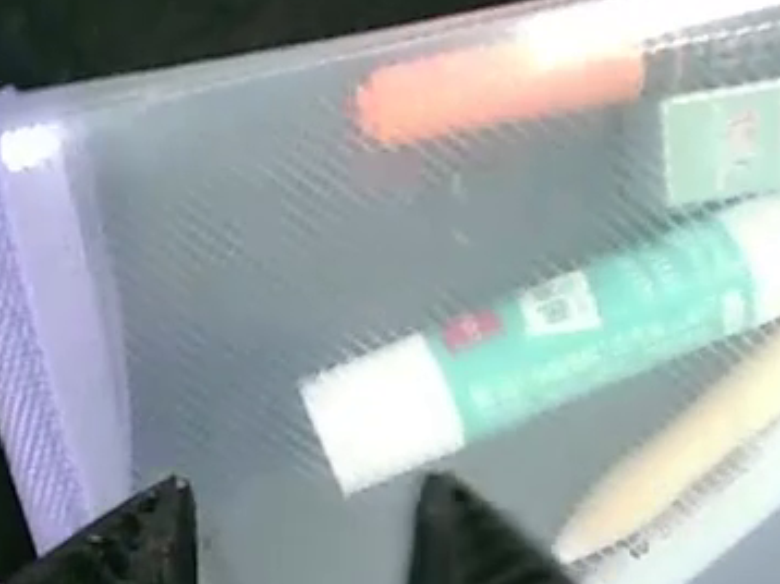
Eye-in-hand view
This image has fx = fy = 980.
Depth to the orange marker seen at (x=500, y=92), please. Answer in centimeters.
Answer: 15.9
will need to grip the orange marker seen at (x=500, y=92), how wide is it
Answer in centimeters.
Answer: 1.3
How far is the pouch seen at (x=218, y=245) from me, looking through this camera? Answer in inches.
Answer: 6.5
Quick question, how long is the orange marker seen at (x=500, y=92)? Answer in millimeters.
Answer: 46
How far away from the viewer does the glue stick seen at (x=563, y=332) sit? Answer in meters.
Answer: 0.168
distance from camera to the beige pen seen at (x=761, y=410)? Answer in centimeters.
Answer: 17.4
